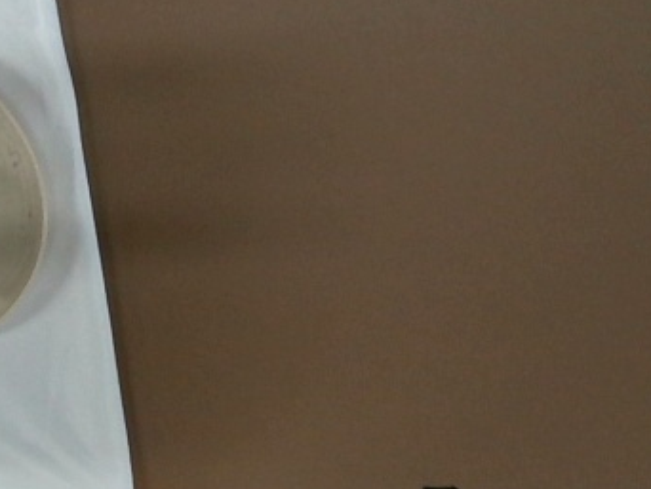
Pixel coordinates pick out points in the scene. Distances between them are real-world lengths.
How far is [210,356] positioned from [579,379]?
0.29 meters

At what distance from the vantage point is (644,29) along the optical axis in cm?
51.2

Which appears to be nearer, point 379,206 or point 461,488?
point 379,206

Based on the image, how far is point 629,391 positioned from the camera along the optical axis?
606 millimetres

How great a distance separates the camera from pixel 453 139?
1.714 feet

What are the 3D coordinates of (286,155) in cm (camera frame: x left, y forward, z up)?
(2.8, 51.3, 6.2)

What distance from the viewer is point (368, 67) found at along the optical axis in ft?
1.64

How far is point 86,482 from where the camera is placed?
57.8 centimetres

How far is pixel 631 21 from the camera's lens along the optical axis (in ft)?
1.67

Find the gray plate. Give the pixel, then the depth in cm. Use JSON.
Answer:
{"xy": [0, 156], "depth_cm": 48.0}

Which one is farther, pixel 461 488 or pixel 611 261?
pixel 461 488

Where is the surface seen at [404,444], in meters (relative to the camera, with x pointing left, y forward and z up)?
(-0.062, 0.601, -0.160)

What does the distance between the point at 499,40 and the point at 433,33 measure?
45 mm

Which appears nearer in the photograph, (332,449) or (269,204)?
(269,204)

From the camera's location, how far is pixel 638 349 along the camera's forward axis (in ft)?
1.95

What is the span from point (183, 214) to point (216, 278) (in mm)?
54

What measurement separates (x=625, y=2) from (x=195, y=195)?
31.6cm

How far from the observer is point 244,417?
0.58 metres
